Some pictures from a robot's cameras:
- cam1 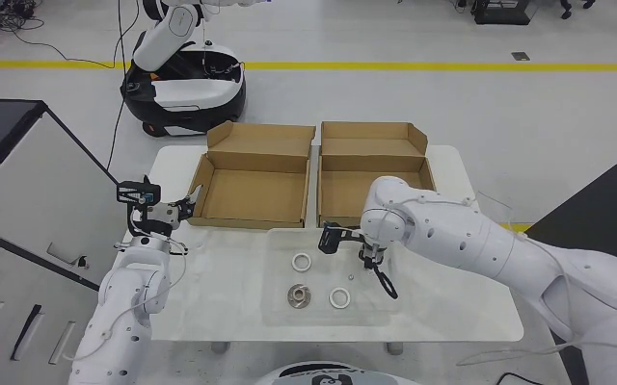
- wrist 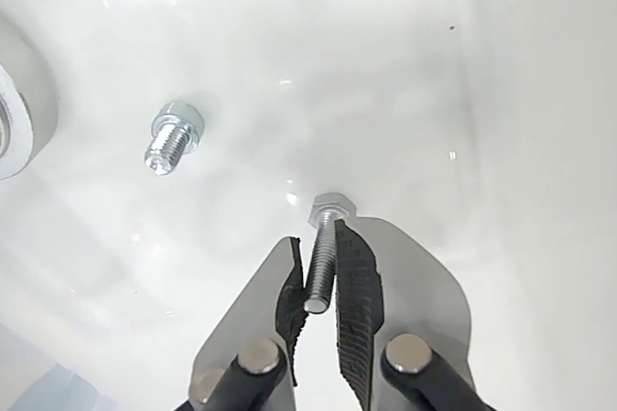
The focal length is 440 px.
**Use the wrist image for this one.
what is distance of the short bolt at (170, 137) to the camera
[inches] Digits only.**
4.7

